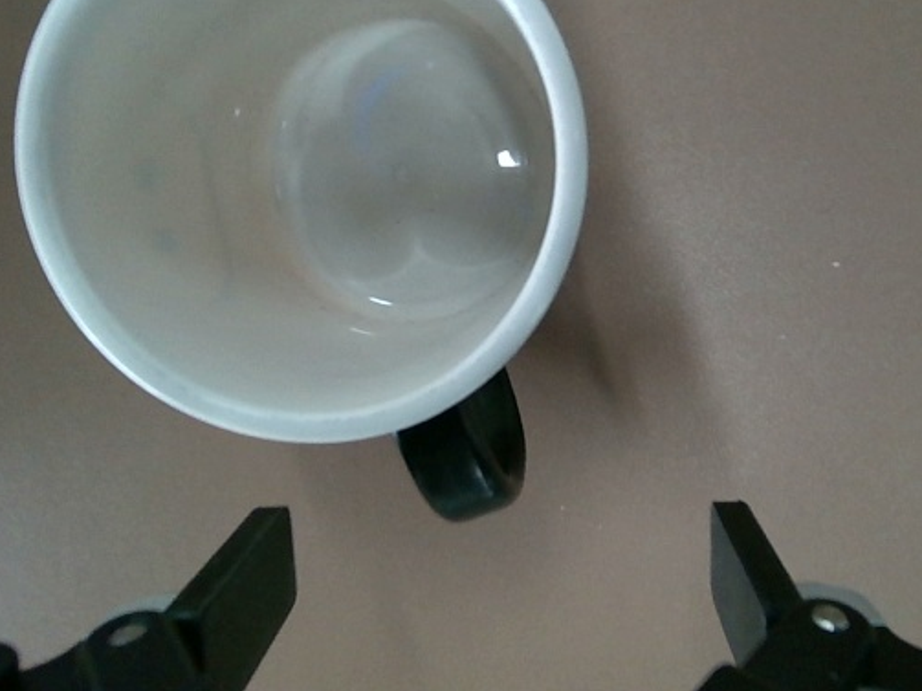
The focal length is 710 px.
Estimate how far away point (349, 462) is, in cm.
20.8
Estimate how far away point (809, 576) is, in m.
0.210
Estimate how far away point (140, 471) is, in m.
0.209
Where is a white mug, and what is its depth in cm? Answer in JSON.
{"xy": [299, 143], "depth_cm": 20.1}
